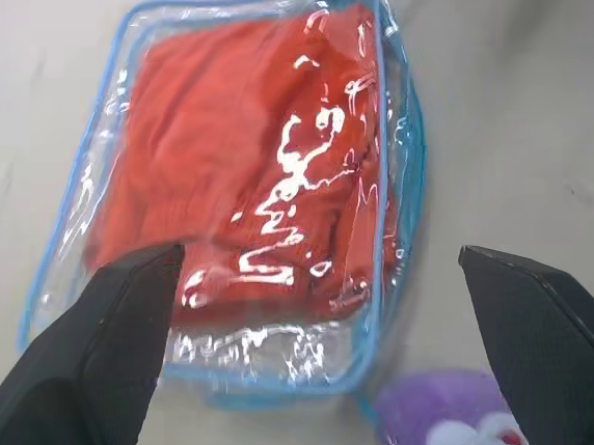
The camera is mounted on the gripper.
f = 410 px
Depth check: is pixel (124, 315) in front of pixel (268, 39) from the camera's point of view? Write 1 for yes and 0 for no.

1

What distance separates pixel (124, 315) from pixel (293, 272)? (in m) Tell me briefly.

The straight-line distance between pixel (124, 315) and pixel (293, 272) is 0.131 metres.

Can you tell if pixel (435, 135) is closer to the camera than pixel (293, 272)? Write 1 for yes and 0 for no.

0

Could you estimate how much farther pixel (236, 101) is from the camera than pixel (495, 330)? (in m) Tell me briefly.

Pixel (236, 101) is farther from the camera than pixel (495, 330) by 0.156 metres.

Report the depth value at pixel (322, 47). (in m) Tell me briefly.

Pixel (322, 47) appears at a camera distance of 0.236 metres.

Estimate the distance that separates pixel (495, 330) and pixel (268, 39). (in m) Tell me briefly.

The distance from pixel (495, 330) to pixel (268, 39) is 0.223 metres.

